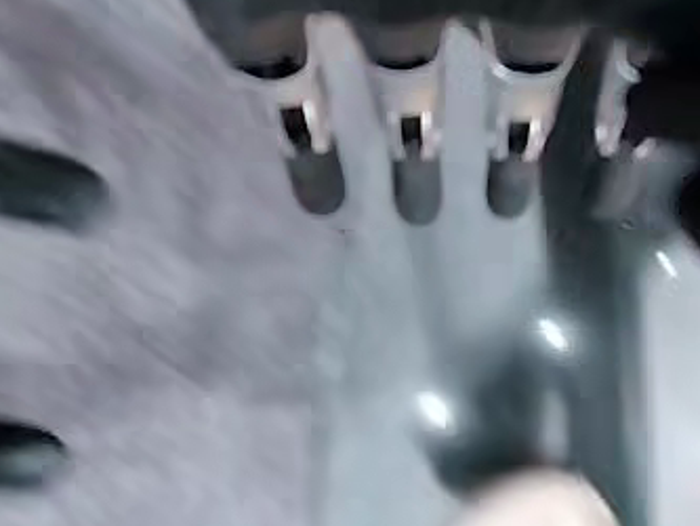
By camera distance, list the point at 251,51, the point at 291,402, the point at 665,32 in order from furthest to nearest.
the point at 291,402
the point at 251,51
the point at 665,32

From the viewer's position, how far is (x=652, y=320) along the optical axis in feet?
1.51

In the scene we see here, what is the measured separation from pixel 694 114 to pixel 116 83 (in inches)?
25.72

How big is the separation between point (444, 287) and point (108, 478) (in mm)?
487

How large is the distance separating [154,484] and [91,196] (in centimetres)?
30.5

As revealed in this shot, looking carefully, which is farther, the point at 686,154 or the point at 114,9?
the point at 114,9

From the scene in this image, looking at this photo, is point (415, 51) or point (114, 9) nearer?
point (415, 51)

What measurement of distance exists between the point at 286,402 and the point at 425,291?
0.42 metres

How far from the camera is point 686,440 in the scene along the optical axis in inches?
19.63

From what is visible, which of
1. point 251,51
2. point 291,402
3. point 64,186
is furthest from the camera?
point 291,402

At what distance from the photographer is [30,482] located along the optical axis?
669 mm

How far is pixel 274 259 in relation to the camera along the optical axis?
73.0cm

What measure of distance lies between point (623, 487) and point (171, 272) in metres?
0.47

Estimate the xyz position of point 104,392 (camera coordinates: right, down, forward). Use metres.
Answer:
(-0.240, 0.131, 0.698)

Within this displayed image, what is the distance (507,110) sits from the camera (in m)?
0.15

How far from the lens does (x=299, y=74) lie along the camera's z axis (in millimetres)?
138

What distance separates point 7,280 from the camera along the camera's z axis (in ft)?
2.15

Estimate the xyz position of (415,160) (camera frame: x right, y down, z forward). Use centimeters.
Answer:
(1.7, -2.5, 16.9)

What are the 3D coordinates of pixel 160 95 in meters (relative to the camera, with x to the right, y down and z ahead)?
(-0.164, -0.146, 0.671)

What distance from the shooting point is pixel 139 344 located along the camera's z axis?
0.70 meters

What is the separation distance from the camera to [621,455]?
47.0cm

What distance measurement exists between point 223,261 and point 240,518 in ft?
1.00
